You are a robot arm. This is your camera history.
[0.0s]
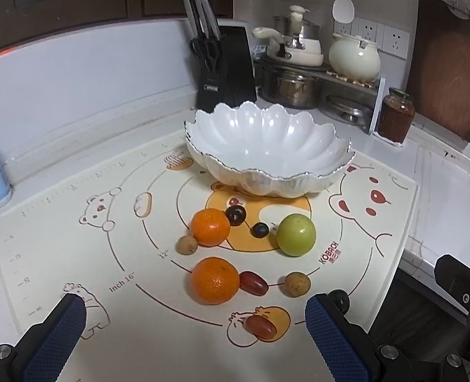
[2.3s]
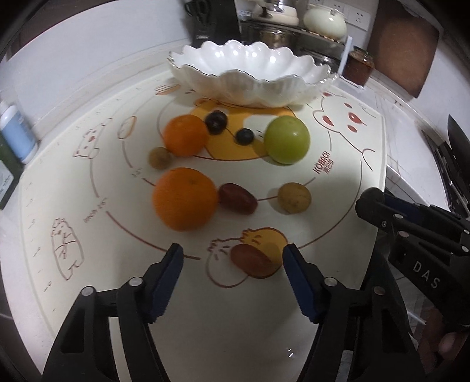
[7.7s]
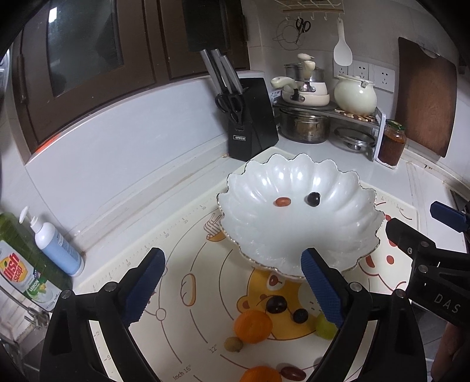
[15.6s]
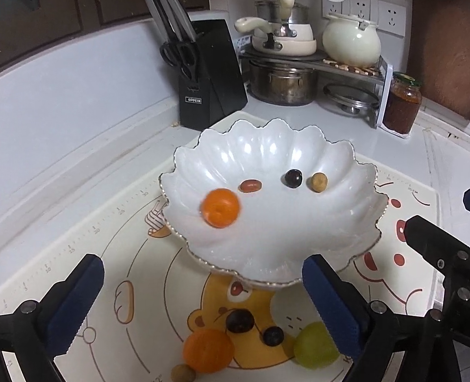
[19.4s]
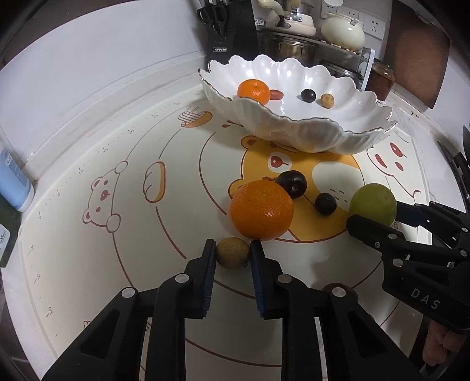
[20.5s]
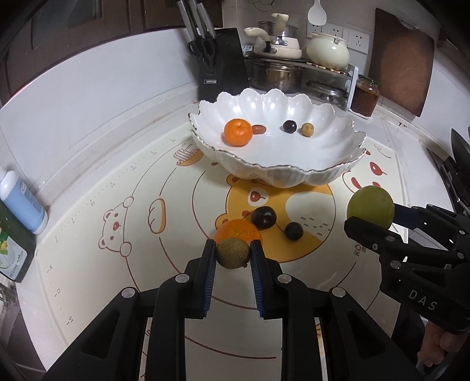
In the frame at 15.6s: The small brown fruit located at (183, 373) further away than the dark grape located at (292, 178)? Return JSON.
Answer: {"estimate": false}
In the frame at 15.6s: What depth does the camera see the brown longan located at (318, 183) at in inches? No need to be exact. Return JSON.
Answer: {"estimate_in": 13}
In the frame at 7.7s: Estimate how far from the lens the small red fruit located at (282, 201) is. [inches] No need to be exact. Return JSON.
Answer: {"estimate_in": 13}
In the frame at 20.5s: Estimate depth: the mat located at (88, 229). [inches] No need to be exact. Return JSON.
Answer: {"estimate_in": 8}
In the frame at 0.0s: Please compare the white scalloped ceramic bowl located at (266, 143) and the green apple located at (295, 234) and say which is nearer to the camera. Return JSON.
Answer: {"estimate": "green apple"}
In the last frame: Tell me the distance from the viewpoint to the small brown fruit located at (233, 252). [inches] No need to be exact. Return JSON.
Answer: {"estimate_in": 4}
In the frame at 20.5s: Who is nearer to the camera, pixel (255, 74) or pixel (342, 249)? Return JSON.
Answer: {"estimate": "pixel (342, 249)"}
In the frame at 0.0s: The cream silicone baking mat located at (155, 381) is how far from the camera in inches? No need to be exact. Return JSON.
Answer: {"estimate_in": 7}
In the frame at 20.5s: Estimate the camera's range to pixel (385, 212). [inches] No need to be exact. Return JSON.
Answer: {"estimate_in": 4}
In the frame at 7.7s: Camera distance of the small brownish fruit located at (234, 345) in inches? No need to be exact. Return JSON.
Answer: {"estimate_in": 6}
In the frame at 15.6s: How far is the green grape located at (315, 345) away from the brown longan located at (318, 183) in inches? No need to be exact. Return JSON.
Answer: {"estimate_in": 9}
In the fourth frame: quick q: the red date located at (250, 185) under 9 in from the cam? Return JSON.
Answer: {"estimate": false}
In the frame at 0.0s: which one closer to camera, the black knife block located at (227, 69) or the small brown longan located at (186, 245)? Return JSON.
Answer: {"estimate": "small brown longan"}
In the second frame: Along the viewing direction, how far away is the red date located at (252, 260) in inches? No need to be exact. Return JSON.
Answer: {"estimate_in": 5}
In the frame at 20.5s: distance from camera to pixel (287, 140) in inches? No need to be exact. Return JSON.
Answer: {"estimate_in": 12}
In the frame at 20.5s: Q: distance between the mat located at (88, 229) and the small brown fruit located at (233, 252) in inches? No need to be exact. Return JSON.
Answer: {"estimate_in": 9}
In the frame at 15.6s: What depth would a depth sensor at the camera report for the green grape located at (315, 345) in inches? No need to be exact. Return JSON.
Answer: {"estimate_in": 7}
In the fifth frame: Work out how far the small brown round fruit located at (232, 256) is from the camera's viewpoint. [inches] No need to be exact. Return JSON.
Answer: {"estimate_in": 4}
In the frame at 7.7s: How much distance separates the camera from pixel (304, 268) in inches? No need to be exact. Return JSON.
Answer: {"estimate_in": 4}
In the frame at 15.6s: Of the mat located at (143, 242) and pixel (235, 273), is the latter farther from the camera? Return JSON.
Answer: {"estimate": false}
